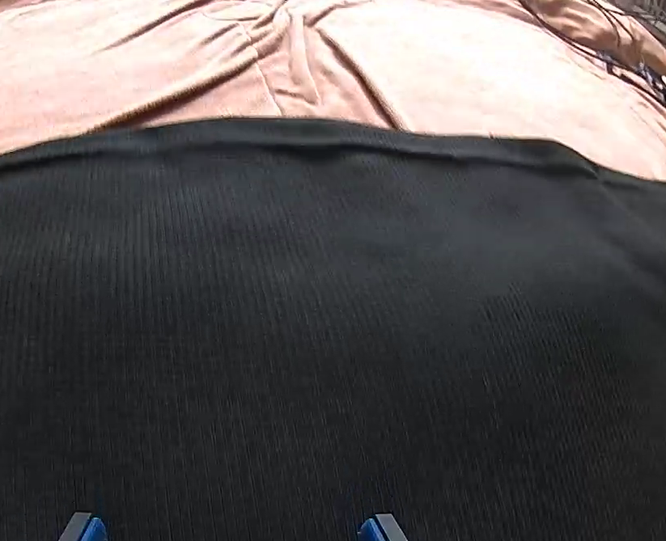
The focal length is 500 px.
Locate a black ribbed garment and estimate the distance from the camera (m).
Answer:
[223,332], 0.138 m

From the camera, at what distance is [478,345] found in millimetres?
155

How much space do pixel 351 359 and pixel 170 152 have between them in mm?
113

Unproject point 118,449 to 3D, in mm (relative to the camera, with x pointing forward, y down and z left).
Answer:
(108, 43, 52)

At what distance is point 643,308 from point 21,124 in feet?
0.999

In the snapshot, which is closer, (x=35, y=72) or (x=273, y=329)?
(x=273, y=329)

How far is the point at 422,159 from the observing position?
225 millimetres

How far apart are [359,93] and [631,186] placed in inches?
6.78

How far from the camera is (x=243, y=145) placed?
203 mm

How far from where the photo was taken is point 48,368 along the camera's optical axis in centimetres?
11.8

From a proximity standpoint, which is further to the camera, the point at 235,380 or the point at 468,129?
the point at 468,129

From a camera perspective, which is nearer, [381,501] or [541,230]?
[381,501]

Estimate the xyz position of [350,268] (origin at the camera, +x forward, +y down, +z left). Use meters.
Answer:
(0.166, -0.001, -0.006)

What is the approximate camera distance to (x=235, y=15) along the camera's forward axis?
33.8 centimetres

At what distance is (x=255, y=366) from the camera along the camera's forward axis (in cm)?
13.3

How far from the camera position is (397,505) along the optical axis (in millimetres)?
116

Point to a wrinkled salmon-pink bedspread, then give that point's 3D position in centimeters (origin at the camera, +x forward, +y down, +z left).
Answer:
(30, 41), at (28.9, -18.3, 20.1)

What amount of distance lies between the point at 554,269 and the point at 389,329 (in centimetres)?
8.7

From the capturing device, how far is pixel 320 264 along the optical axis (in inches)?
6.48
